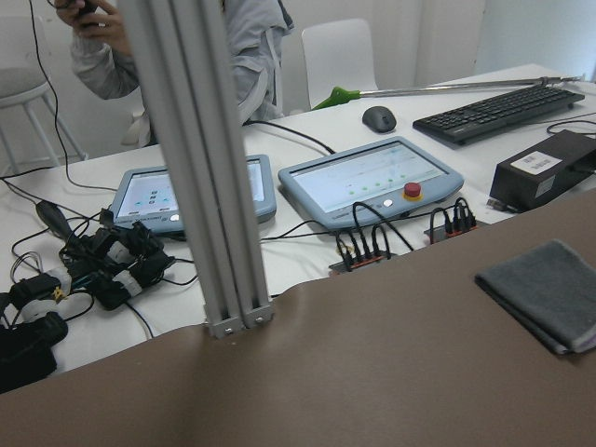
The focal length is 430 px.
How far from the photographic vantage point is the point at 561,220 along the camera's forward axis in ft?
1.888

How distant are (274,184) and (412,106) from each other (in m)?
0.521

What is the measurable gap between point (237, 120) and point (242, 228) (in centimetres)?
10.2

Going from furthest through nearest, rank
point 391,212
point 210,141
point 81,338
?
point 391,212 > point 81,338 > point 210,141

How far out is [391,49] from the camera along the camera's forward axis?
2.380 metres

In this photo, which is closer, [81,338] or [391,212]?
[81,338]

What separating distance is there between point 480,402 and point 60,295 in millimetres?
520

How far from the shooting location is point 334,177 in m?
0.844

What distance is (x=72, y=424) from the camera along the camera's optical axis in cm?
38.4

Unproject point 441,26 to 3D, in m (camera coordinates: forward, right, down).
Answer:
(2.143, 0.710, -0.989)

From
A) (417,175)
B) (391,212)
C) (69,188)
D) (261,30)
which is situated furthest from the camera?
(261,30)

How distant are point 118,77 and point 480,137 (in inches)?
35.95

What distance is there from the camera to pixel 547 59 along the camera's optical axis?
1839 mm

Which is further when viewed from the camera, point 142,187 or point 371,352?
point 142,187

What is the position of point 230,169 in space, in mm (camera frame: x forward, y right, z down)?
(351, -55, -45)

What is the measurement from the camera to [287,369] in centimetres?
41.6

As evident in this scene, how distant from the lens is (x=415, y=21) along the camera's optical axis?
7.423ft

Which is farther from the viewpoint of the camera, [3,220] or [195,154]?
[3,220]

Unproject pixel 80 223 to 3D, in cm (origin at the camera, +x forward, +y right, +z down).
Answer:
(80.0, -40.3, -0.4)

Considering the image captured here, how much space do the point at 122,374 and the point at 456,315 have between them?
345mm

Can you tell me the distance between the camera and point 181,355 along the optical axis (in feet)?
1.429

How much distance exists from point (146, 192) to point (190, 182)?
546mm

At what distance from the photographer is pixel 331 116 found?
115.7cm
